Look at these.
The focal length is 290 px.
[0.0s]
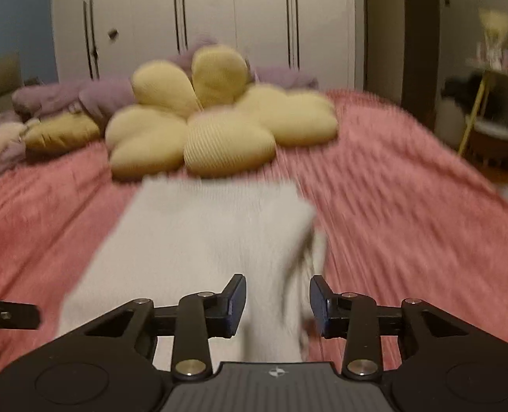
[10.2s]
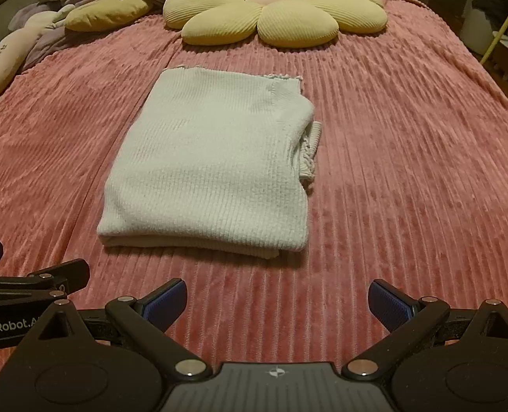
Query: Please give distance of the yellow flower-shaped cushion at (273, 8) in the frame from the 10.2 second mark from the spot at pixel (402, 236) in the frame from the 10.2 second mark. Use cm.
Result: 50 cm
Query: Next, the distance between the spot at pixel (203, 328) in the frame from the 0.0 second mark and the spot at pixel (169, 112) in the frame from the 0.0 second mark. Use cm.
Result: 65 cm
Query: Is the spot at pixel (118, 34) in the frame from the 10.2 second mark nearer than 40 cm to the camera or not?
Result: no
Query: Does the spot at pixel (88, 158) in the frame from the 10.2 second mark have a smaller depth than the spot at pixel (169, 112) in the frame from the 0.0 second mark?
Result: yes
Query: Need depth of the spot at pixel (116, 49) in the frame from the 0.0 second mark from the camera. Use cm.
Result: 187 cm
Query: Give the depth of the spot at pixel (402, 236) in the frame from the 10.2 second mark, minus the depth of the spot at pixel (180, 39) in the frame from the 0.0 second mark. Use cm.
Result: -159 cm
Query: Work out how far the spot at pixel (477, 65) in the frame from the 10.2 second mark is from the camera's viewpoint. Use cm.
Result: 46 cm
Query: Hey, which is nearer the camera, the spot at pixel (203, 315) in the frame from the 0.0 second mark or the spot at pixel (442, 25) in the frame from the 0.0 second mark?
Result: the spot at pixel (203, 315) in the frame from the 0.0 second mark
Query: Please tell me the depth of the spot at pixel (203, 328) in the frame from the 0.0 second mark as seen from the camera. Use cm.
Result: 7 cm
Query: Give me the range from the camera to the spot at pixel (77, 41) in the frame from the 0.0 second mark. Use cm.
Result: 182 cm
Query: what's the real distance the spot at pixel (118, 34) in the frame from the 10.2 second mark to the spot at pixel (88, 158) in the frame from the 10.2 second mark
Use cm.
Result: 53 cm
